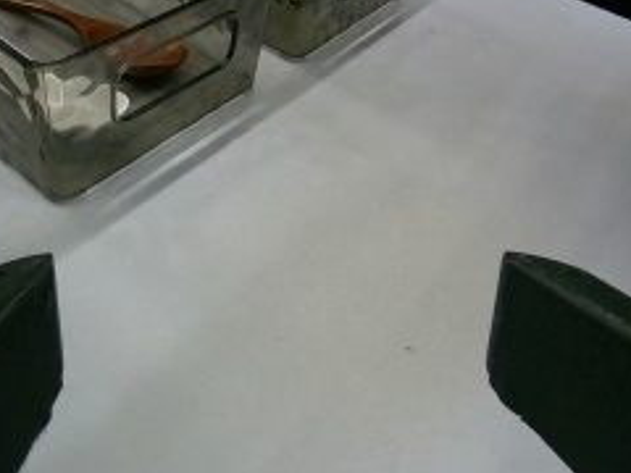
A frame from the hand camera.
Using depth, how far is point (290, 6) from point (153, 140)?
13.0 cm
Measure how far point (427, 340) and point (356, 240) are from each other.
5.9 cm
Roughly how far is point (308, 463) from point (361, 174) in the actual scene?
16.3 cm
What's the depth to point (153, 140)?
28.7 cm
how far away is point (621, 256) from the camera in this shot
32.5 cm
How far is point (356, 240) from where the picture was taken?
28.7 cm
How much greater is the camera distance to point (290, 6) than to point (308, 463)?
14.2 cm
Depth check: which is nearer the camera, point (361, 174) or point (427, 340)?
point (427, 340)
